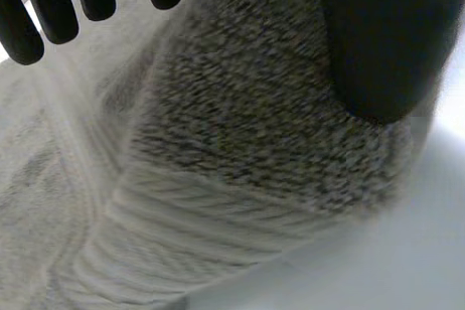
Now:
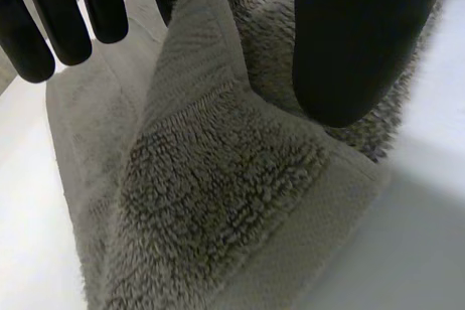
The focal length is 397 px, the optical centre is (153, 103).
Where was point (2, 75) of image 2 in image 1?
out of view
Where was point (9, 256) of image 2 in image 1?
out of view
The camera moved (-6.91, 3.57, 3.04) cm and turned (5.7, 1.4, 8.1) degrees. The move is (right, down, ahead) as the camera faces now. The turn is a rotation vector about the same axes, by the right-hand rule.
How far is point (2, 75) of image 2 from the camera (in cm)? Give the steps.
Match in image 1: out of view, so can't triangulate
Depth by eye ~ 49.6 cm
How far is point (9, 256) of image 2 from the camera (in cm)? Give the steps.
Match in image 1: out of view, so can't triangulate
Depth by eye ~ 27.7 cm
